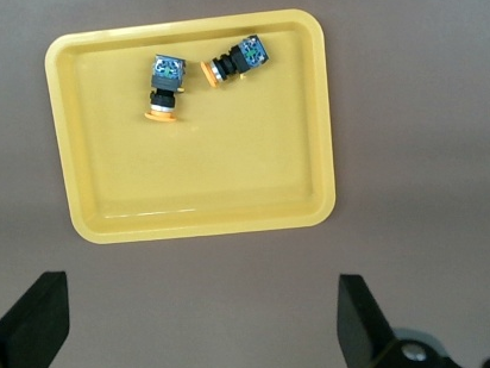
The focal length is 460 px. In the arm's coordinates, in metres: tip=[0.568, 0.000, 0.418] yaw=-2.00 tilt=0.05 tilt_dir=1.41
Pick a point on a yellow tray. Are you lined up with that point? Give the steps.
Yellow tray: at (242, 163)
Where the gripper would land: (243, 122)
Error right in the picture ≈ -0.003 m
Error up in the picture ≈ -0.053 m
Picture right, in the arm's axes = (cos(yaw), sin(yaw)) = (cos(-2.00), sin(-2.00)) = (-0.416, -0.909)
Picture up, in the arm's axes = (-sin(yaw), cos(yaw)) = (0.909, -0.416)
Move = error right × picture right + error up × picture up = -0.003 × (-0.416, -0.909) + (-0.053) × (0.909, -0.416) = (-0.047, 0.025) m
Target = tip + move = (0.568, 0.000) + (-0.047, 0.025) = (0.521, 0.025) m
Distance to move = √((-0.047)² + 0.025²) = 0.053 m
Lined up (within 0.02 m)? 0.053 ≥ 0.02, so no
